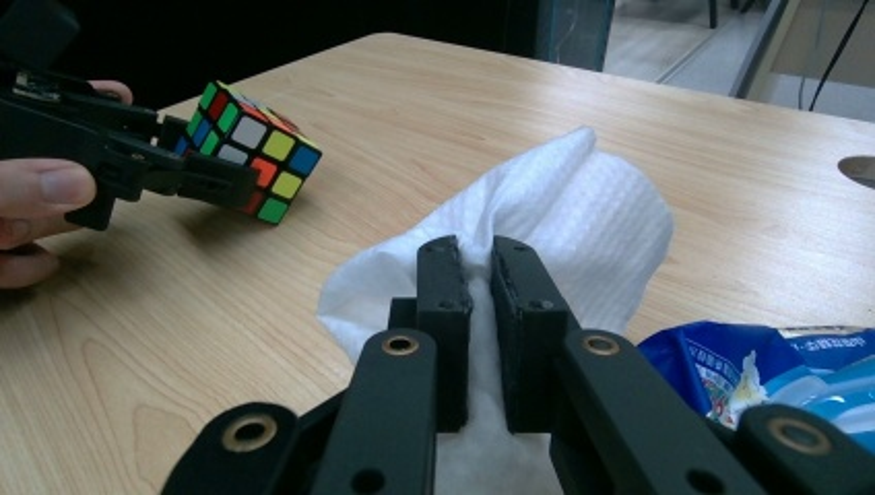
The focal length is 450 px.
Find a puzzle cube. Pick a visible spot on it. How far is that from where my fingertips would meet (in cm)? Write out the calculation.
Where the fingertips would meet: pixel (471, 273), depth ≈ 11.2 cm
Puzzle cube: pixel (238, 130), depth ≈ 24.3 cm
Forward = object depth - fingertip depth = 24.3 - 11.2 = 13.1 cm
Right of the fingertips ≈ -11.6 cm
Down from the fingertips ≈ -7.0 cm
Distance = sqrt(forward^2 + right^2 + down^2) = sqrt(13.1^2 + (-11.6)^2 + (-7.0)^2) = 18.8 cm
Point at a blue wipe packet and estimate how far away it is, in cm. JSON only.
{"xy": [737, 366], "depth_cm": 14.6}
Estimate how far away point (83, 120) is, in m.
0.217
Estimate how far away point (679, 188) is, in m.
0.292
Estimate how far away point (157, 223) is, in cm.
29.5
